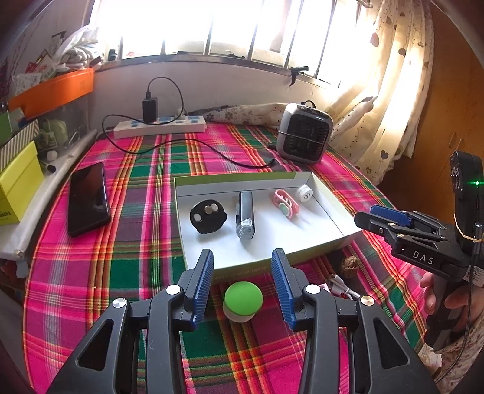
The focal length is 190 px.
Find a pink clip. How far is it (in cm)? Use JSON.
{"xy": [288, 205], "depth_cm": 26.8}
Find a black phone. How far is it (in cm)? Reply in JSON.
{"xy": [88, 212], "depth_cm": 19.8}
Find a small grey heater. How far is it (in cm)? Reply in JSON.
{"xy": [305, 131], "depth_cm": 37.1}
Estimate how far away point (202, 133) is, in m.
0.461
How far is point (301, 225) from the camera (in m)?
0.265
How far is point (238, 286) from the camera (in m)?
0.154
